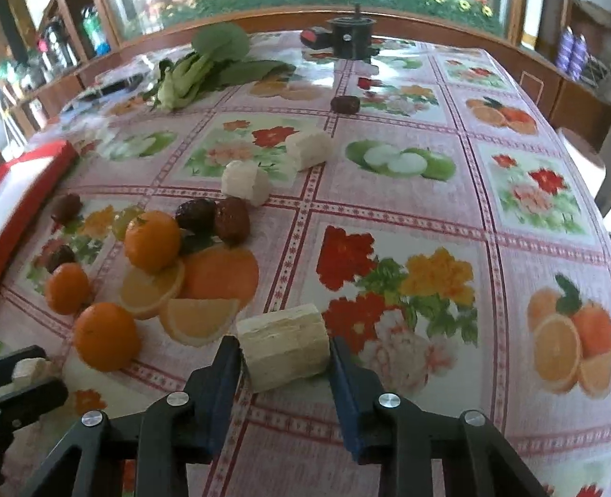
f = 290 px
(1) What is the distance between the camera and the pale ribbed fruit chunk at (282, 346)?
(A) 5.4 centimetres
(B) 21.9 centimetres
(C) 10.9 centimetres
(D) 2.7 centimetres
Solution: C
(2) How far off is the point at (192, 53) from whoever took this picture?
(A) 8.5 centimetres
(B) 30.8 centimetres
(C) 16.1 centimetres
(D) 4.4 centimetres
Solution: B
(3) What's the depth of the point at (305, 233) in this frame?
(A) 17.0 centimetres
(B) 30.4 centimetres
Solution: A
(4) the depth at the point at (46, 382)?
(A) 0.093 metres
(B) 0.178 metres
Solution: A
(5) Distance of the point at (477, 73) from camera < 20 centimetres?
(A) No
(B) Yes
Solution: A
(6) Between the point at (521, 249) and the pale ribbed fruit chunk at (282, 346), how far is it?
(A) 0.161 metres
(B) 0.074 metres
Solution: A
